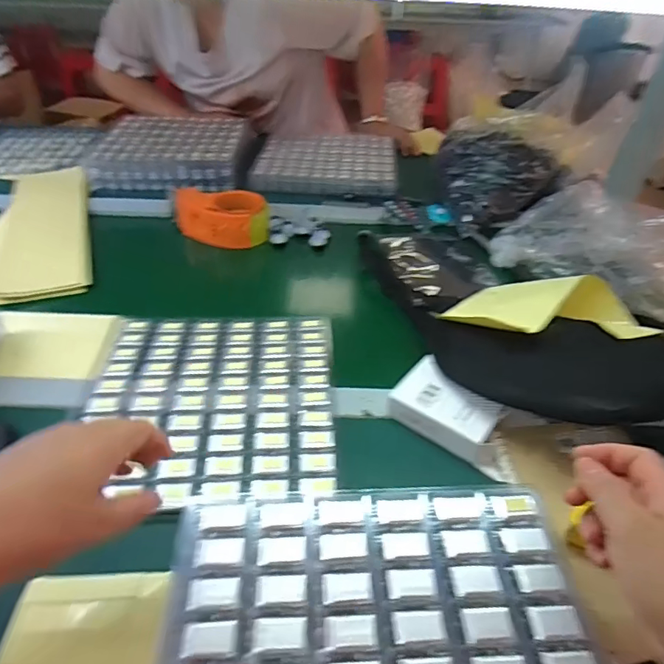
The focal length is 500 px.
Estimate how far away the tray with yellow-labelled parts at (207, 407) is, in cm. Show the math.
Edge pixels: (81, 418), (333, 416)
True size ≈ 27.1 cm
Apparent size = √((333 - 81)² + (418 - 416)²) = 252 px
Distance = focal length · true size / apparent size = 500 · 27.1 / 252 = 53.8 cm
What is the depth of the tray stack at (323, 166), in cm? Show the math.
Edge pixels: (253, 164), (397, 168)
True size ≈ 28.8 cm
Apparent size = √((397 - 253)² + (168 - 164)²) = 144 px
Distance = focal length · true size / apparent size = 500 · 28.8 / 144 = 100.0 cm
